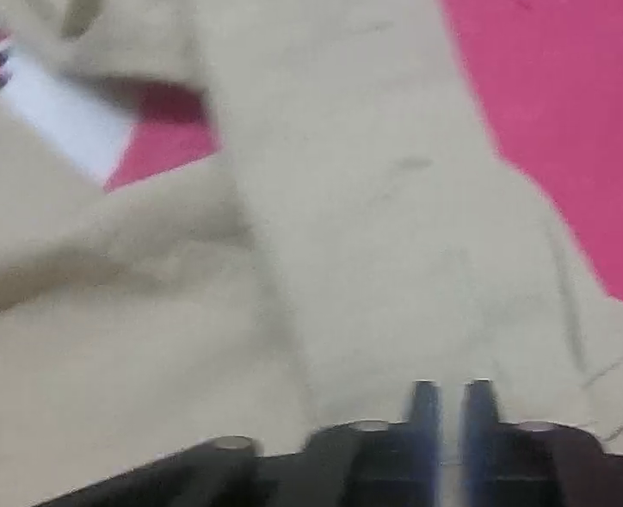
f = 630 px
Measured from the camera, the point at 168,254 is 0.183 m away.
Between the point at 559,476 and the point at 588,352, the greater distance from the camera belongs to the point at 588,352.
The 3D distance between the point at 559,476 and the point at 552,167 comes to 0.160 m.
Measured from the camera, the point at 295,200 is 0.179 m away.
